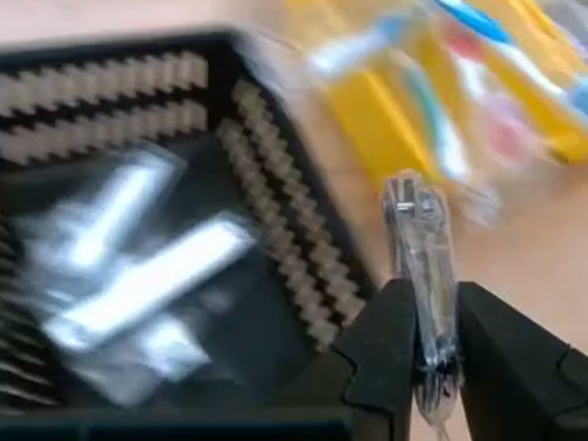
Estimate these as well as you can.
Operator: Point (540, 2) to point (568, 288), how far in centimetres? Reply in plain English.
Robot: It comes to 21.0 centimeters.
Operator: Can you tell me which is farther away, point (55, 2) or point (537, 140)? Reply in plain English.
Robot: That would be point (55, 2).
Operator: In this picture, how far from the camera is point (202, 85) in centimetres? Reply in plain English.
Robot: Roughly 23.0 centimeters.
